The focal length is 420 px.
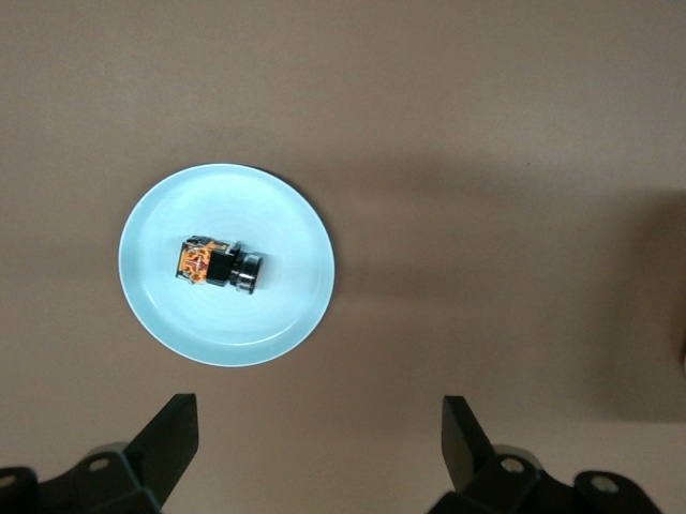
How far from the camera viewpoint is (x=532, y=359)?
43.0 centimetres

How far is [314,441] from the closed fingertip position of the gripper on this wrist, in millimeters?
304

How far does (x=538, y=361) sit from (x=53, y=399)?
1.608 feet

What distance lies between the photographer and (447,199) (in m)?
0.38

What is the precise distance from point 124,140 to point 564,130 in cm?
38.0

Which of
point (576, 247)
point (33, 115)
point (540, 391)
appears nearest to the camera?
point (33, 115)

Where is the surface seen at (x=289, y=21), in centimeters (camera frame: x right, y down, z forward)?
(-4.5, -19.1, 32.9)

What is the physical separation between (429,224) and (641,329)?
0.26m

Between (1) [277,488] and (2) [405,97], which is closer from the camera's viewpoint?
(2) [405,97]

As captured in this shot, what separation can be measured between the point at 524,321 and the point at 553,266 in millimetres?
62

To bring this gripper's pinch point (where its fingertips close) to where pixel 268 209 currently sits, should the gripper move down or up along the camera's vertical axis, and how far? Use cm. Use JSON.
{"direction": "up", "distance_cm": 10.8}

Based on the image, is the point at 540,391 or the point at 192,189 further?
the point at 540,391

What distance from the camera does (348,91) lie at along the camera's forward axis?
346 millimetres

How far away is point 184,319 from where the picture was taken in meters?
0.39

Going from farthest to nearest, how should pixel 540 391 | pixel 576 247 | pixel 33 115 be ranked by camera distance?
pixel 540 391
pixel 576 247
pixel 33 115

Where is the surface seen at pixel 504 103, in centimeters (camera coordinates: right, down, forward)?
(13.7, -13.7, 35.8)

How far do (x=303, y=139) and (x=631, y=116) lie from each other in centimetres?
29.4

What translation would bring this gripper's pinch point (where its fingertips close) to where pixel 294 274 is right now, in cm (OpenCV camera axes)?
(-3.7, -5.0, 21.5)

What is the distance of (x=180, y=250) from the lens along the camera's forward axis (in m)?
0.37

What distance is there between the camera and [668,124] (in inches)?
14.68

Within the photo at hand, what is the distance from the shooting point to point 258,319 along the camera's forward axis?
390 millimetres

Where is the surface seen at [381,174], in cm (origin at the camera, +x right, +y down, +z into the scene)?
(3.1, -7.7, 36.7)

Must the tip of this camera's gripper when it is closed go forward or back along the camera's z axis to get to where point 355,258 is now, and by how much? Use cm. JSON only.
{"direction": "forward", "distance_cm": 22.2}

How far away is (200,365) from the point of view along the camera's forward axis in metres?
0.41

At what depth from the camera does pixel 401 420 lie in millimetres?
439

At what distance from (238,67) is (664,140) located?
1.258 feet

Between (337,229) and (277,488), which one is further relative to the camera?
(277,488)
